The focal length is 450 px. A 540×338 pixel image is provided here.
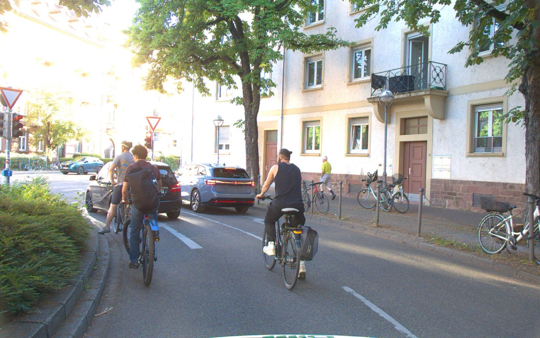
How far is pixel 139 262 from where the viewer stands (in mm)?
6081

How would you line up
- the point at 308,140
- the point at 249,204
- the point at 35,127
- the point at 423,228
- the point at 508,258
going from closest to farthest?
the point at 508,258 → the point at 423,228 → the point at 249,204 → the point at 308,140 → the point at 35,127

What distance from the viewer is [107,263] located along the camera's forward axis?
6.56 metres

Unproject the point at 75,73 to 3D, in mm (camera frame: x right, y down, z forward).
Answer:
(-24886, -11050, 56789)

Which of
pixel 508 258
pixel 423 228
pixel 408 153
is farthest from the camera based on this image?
pixel 408 153

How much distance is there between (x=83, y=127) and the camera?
48211 millimetres

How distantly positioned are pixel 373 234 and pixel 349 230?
0.80 meters

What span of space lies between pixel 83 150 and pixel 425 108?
51.4m

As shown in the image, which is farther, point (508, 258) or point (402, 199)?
point (402, 199)

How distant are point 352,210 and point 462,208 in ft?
12.1

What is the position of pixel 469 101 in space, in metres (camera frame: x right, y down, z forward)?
(6.56, -2.08, 15.30)

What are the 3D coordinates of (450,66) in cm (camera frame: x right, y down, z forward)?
(625, -336, 1606)

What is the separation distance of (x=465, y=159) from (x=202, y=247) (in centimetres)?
1063

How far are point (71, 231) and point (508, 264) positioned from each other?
6.61 metres

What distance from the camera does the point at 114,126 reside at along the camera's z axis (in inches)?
2552

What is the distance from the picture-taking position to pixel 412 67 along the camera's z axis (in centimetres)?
1835

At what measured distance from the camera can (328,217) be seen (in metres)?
13.4

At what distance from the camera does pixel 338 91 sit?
21.0 meters

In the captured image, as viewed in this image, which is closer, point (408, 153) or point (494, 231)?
point (494, 231)

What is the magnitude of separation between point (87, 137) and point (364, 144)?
3826 cm

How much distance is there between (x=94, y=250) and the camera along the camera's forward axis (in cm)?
668

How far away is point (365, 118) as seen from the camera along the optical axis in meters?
19.9
